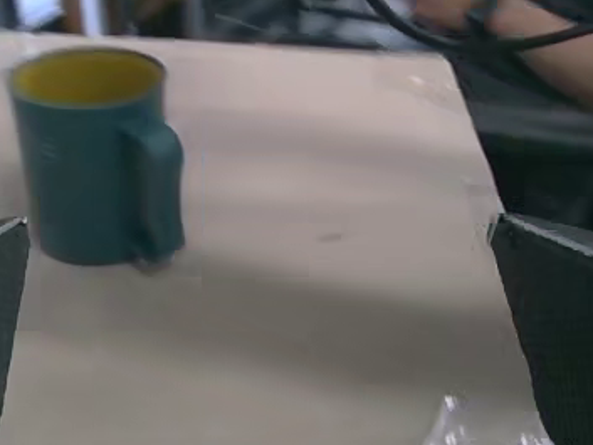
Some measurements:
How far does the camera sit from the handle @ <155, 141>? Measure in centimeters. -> It's roughly 30 centimeters from the lens.
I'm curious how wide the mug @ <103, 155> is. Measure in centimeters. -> Looks like 8 centimeters.
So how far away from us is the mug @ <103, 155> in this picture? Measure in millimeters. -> Roughly 306 millimeters.
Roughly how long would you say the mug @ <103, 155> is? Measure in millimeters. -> About 113 millimeters.
